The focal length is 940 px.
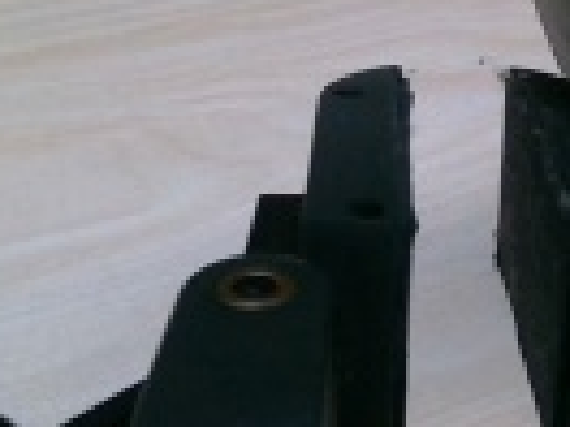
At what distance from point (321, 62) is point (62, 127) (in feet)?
0.25

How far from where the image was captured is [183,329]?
73 millimetres

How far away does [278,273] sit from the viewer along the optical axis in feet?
0.26

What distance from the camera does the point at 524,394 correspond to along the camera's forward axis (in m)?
0.23

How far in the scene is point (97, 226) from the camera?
9.67 inches

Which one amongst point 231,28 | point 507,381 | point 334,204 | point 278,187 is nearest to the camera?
point 334,204

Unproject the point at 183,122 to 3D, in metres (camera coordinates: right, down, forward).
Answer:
(-0.027, -0.025, 0.263)

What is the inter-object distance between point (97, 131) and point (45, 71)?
2.6cm

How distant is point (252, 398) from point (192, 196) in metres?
0.19

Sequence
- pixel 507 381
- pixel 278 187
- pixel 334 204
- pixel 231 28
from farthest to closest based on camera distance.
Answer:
pixel 231 28
pixel 278 187
pixel 507 381
pixel 334 204

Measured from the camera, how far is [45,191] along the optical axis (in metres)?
0.25

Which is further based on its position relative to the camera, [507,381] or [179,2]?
[179,2]

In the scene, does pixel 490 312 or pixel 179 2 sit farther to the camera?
pixel 179 2

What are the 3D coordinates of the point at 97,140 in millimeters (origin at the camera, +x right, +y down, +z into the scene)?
(-50, -20, 259)

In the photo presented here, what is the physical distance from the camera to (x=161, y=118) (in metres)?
0.26

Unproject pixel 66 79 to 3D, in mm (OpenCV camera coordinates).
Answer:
(-60, -38, 268)

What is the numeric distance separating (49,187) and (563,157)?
18.4 cm

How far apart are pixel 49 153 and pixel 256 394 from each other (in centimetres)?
20.1

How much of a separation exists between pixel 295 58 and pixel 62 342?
4.16 inches

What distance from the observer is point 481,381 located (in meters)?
0.23

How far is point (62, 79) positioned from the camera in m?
0.27

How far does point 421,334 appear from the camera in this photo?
0.23 meters

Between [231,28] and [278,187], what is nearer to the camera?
[278,187]
